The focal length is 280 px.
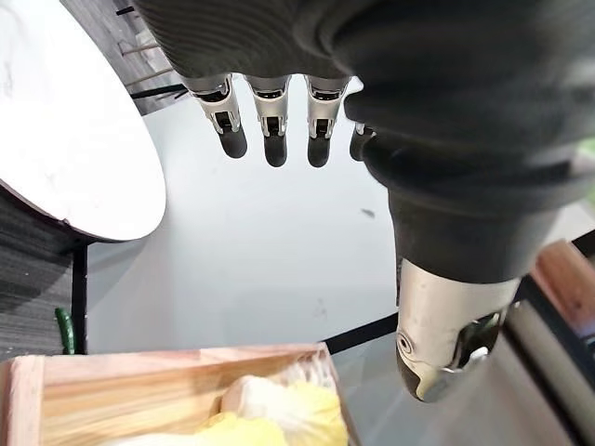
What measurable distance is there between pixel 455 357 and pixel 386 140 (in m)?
0.087

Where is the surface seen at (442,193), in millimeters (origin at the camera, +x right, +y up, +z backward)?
(32, 9, -65)

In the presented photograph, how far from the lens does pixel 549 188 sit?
59 mm

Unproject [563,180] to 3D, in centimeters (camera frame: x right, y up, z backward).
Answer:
(5.3, 1.0, -5.8)

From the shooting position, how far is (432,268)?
0.085 m

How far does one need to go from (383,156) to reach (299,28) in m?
0.035

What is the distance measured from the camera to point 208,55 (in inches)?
3.22

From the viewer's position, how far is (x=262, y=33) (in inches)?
2.81

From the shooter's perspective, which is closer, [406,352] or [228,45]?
[228,45]

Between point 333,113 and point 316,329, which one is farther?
point 316,329

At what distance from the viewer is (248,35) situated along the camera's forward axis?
0.073 meters

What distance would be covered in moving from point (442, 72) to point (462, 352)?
0.317ft

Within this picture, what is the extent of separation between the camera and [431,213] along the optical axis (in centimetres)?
7.4

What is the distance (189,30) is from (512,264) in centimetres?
10.5

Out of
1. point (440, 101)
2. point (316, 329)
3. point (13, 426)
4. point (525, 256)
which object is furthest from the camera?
point (316, 329)

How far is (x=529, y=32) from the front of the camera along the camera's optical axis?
0.042 metres

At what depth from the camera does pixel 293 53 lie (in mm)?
79

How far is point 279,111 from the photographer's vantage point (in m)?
0.157

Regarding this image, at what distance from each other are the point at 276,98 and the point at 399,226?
0.319ft

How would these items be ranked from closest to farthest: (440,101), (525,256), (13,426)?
(440,101) → (525,256) → (13,426)

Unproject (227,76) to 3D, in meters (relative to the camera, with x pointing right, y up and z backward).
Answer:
(-0.032, 0.063, -0.115)

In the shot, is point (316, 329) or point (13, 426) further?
point (316, 329)
